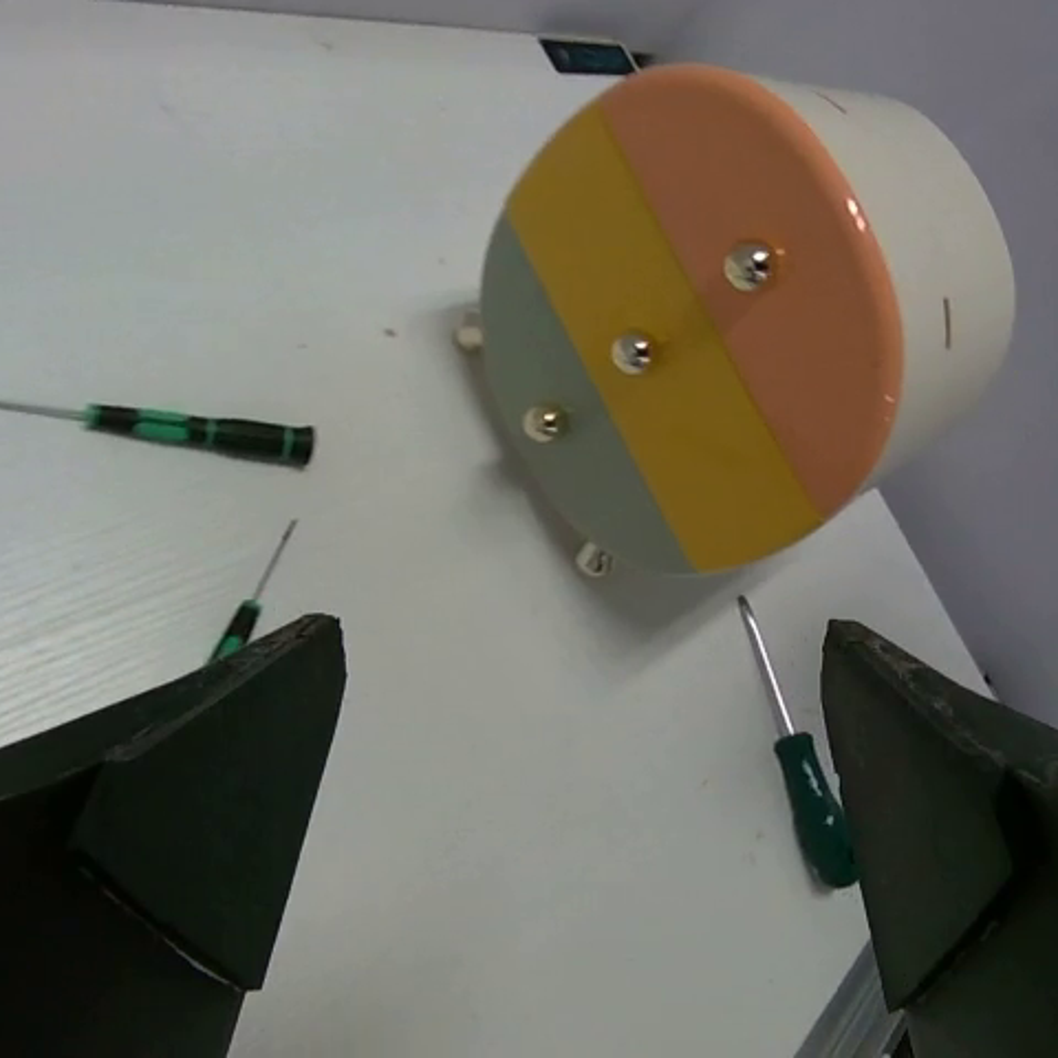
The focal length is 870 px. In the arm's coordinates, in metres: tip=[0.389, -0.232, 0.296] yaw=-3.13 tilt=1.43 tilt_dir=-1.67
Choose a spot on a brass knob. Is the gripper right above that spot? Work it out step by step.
Brass knob: at (631, 351)
Spot straight below the gripper: (175, 847)
Error right in the image ~ 0.120 m
Error up in the image ~ 0.220 m
Image right, in the arm's axes = (cos(yaw), sin(yaw)) = (cos(-3.13), sin(-3.13)) = (-1.000, -0.012)
Image up, in the arm's axes = (-sin(yaw), cos(yaw)) = (0.012, -1.000)
Move = error right * image right + error up * image up = 0.120 * (-1.000, -0.012) + 0.220 * (0.012, -1.000) = (-0.117, -0.221) m
New position = tip + move = (0.389, -0.232) + (-0.117, -0.221) = (0.272, -0.453) m
Distance to move = sqrt((-0.117)**2 + (-0.221)**2) = 0.250 m
Lined up (within 0.02 m)? 0.250 >= 0.02, so no
